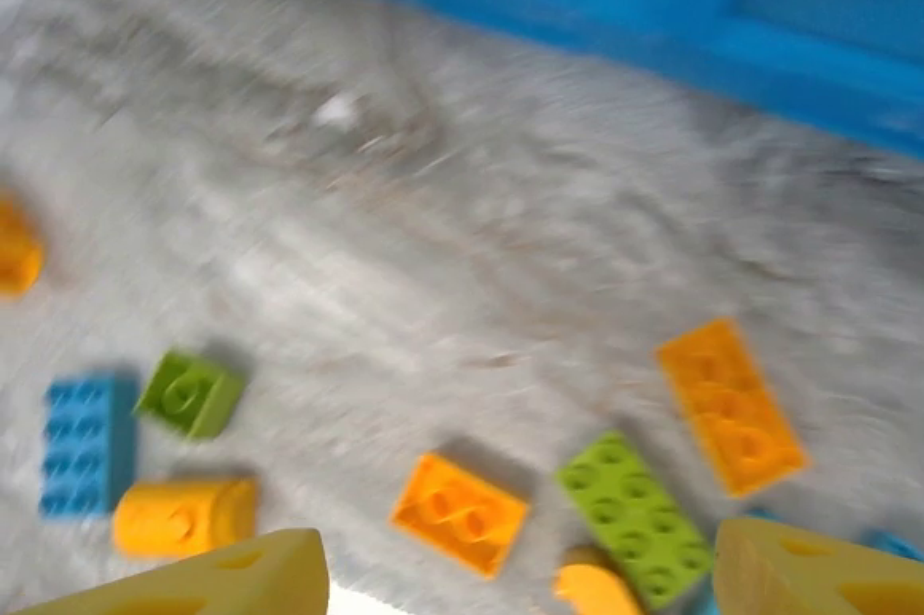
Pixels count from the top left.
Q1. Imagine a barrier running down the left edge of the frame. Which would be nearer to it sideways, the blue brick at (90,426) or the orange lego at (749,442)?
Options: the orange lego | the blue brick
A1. the blue brick

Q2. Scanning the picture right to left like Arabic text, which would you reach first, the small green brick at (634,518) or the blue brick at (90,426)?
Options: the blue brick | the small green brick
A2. the small green brick

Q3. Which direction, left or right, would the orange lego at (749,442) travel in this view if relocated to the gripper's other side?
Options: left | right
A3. left

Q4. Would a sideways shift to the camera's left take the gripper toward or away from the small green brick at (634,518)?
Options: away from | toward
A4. away from

